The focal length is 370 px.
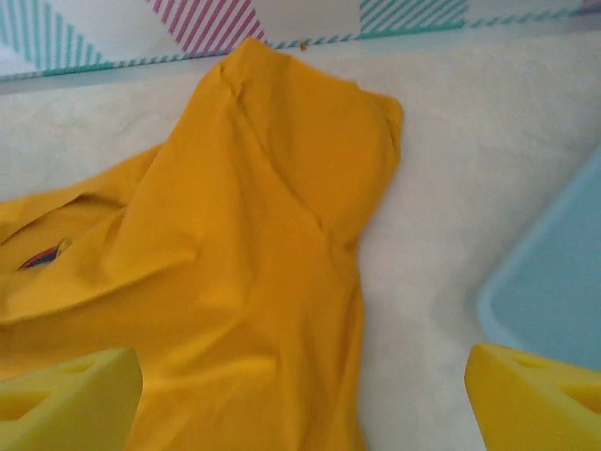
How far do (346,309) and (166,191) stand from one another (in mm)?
159

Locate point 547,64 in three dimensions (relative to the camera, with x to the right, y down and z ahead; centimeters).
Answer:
(19.6, -12.6, 28.4)

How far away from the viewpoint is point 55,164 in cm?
36.0

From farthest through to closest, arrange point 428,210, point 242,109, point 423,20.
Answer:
point 423,20 → point 428,210 → point 242,109

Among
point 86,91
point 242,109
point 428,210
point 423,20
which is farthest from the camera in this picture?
point 86,91

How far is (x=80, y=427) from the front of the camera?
0.227 ft

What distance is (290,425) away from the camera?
248 mm

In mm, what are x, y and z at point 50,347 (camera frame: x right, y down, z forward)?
(-203, 99, 301)

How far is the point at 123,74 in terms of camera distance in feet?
1.241

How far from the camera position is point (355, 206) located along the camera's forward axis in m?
0.262

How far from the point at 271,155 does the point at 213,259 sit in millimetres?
91

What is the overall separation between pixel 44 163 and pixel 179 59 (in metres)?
0.171

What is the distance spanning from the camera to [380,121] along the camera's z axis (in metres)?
0.264

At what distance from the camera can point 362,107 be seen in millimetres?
263

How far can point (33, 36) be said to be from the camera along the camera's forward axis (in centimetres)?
35.0

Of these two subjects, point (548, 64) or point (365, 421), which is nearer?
point (365, 421)

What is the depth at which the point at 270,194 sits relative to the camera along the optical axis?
0.262 meters

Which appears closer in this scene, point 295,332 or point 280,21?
point 295,332

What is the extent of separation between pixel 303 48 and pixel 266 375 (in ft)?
0.934

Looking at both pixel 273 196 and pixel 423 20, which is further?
pixel 423 20

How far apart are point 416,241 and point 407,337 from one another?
0.229 feet

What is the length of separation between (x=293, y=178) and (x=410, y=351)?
5.83 inches

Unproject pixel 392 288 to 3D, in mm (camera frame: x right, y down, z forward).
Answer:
(71, 45, 270)
